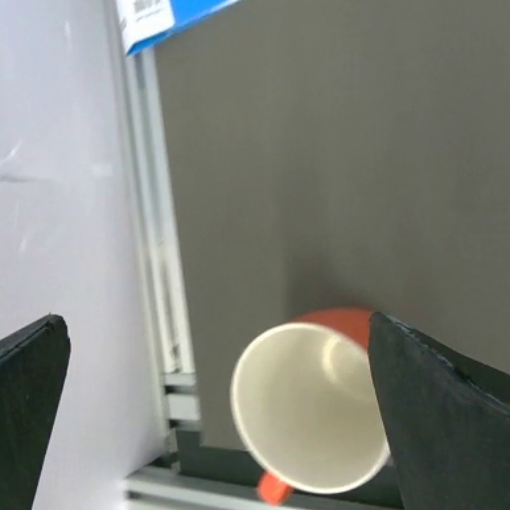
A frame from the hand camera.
How far the fingers are from the orange mug @ (307, 418)? Tell me briefly.
=> 16.3 cm in a straight line.
